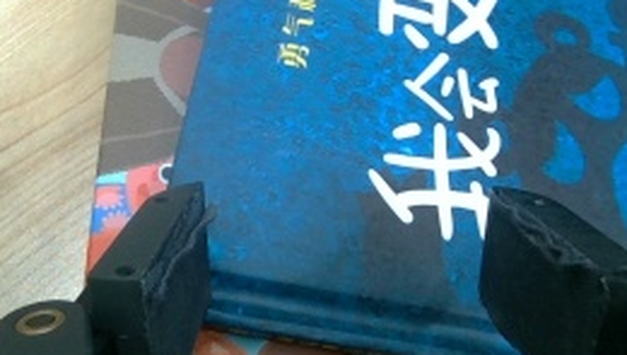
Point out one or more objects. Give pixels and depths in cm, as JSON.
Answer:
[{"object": "book", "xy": [456, 109], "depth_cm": 13.5}]

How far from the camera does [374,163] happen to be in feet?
0.405

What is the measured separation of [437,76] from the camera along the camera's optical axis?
0.138 metres

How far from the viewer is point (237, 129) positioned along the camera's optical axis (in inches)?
4.73

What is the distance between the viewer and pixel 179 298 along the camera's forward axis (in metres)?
0.075

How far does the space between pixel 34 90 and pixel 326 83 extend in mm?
82

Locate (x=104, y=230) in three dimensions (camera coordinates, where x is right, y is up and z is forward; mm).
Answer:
(-45, -11, 111)

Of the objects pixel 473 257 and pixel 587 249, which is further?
pixel 473 257

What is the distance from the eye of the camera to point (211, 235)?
0.108 meters

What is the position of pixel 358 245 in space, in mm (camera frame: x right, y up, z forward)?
(10, -15, 114)

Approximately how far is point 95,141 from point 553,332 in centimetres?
12.0

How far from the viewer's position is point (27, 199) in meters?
0.131

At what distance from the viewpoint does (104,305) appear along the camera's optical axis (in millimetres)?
65

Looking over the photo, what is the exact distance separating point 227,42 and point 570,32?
0.098 m

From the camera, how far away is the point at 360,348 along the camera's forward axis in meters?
0.109

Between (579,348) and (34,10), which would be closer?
(579,348)

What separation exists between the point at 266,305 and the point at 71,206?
0.203 feet

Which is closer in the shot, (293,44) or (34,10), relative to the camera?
(293,44)
